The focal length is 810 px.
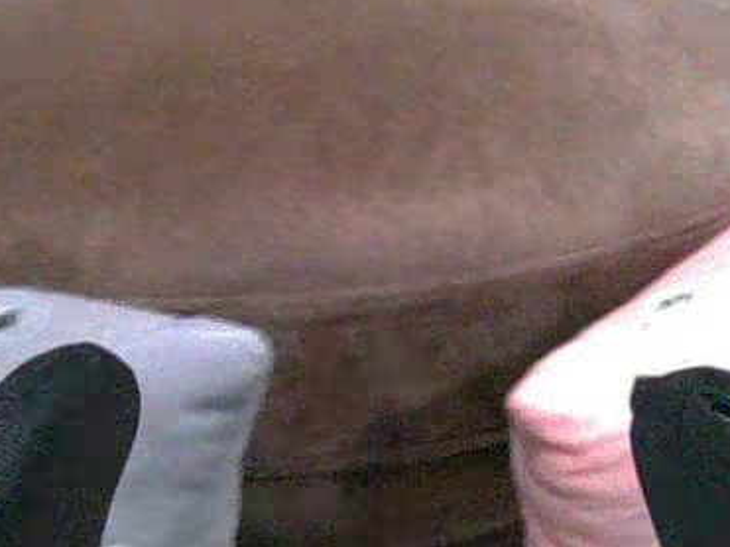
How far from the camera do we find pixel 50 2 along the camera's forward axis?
0.431m

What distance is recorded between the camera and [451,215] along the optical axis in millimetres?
358

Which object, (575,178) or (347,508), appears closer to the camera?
(575,178)

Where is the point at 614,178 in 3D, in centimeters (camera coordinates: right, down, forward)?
(11.5, -4.4, 38.4)

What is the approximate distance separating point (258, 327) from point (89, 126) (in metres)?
0.122

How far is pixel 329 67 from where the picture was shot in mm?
395

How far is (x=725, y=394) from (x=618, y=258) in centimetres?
30.8

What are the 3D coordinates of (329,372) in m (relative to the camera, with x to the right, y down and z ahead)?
(-0.017, 0.048, 0.383)

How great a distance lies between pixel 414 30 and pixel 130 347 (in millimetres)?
237

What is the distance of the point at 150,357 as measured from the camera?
270 mm

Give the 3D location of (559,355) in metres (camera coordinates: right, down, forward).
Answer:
(0.079, 0.034, 0.331)

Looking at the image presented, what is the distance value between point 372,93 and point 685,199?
0.519 ft

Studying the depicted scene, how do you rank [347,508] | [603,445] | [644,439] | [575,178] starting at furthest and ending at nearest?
[347,508] > [575,178] > [603,445] > [644,439]

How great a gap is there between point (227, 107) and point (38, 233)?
0.337 feet

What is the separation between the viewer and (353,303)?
0.353 meters

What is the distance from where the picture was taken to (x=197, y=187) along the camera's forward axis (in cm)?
34.9

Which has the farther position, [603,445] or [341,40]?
[341,40]

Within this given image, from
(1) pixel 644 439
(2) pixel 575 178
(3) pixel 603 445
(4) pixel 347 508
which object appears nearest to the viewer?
(1) pixel 644 439

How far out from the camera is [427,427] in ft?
1.413

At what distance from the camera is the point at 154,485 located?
0.874 ft

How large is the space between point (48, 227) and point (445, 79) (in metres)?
0.198

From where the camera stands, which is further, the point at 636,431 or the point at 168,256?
the point at 168,256

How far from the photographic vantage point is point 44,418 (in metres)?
0.073
